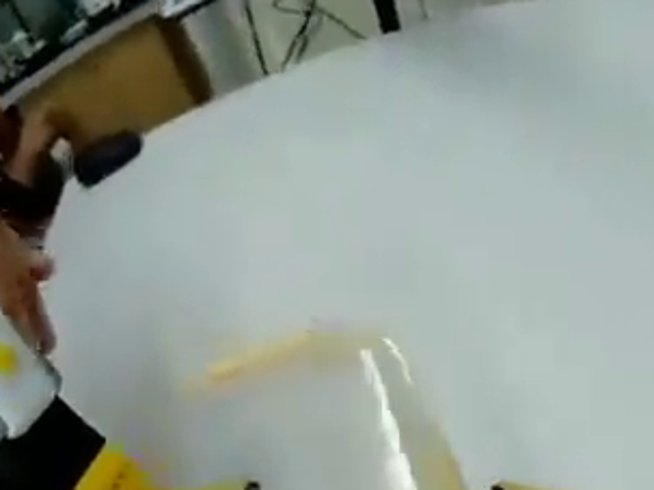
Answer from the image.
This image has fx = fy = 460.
### Measure the spot at x=255, y=424 to the spot at x=376, y=72, straight line. Answer in centimetres. Number only.
39

### Guess how far the spot at x=417, y=480 is from the lens. Answer in centimetres. Number only.
20

### How far is the spot at x=182, y=74 to the spot at x=417, y=480? Answer in centimetres. Number only.
179

### Check: the spot at x=182, y=74 nearer than 70 cm to camera?
no

### please estimate depth for the spot at x=255, y=424
Answer in centimetres. Number only.
25

### In this picture, how far from the camera is the spot at x=52, y=18? Answer in centimetres. Number only.
384

### distance from camera to the spot at x=355, y=113? Answer in centimetres. Number only.
43

